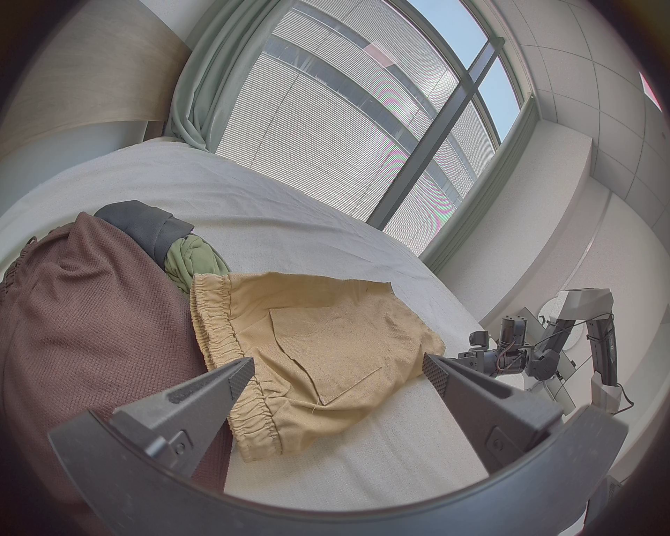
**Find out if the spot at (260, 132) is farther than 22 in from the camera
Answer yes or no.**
Yes.

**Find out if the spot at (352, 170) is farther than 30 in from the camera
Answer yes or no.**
Yes.

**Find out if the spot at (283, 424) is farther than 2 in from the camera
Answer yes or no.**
Yes.

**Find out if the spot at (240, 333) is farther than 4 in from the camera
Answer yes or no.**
Yes.

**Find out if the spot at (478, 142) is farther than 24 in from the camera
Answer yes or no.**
Yes.

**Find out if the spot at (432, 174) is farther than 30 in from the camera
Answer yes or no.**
Yes.

